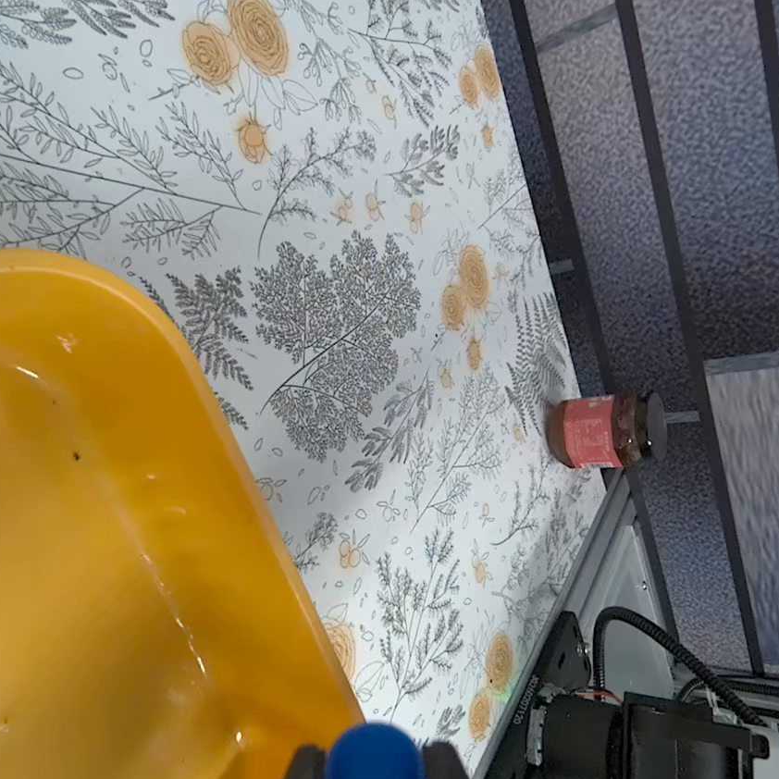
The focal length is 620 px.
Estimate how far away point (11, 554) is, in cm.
20.8
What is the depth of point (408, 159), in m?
0.414
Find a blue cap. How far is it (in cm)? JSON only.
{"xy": [371, 764], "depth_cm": 8.2}
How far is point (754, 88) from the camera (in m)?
0.486
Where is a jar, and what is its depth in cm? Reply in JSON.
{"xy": [599, 429], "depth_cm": 50.4}
